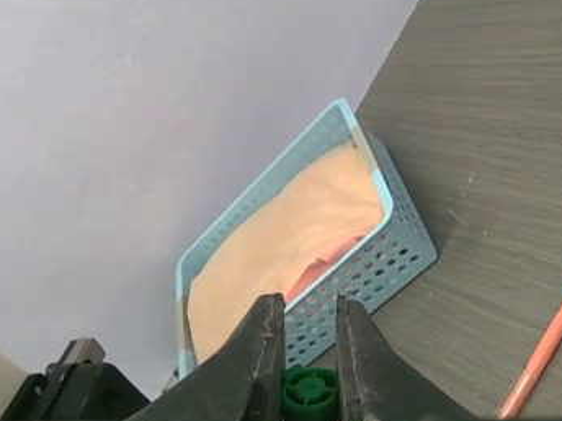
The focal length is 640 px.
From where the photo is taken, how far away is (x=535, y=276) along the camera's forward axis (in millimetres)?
488

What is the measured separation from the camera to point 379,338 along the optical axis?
112 mm

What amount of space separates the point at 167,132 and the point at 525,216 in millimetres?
429

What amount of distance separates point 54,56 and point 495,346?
0.53m

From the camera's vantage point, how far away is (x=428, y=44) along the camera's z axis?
75.5cm

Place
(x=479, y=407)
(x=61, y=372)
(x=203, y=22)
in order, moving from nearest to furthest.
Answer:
(x=61, y=372) < (x=479, y=407) < (x=203, y=22)

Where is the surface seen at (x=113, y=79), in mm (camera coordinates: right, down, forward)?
(-186, -146, 731)

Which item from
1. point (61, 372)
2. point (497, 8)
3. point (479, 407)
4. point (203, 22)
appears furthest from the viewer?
point (203, 22)

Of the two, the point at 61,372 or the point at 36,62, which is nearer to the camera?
the point at 61,372

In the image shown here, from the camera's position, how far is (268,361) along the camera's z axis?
0.10 m

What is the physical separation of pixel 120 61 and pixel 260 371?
2.246ft

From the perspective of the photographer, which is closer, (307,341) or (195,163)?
(307,341)

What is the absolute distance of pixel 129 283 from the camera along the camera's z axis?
791 millimetres

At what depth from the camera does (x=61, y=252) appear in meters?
0.75

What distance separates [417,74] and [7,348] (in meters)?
0.57

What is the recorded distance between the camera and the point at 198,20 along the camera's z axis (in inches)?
29.90

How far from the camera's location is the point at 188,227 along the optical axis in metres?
0.81

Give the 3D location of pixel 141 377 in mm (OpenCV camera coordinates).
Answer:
(-178, 215, 825)

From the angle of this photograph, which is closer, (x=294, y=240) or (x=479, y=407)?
(x=479, y=407)

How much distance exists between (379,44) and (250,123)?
21.6 centimetres

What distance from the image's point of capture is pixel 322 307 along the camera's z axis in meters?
0.58

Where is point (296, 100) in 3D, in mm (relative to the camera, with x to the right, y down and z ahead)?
(21, -142, 837)

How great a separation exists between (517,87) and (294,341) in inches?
12.73
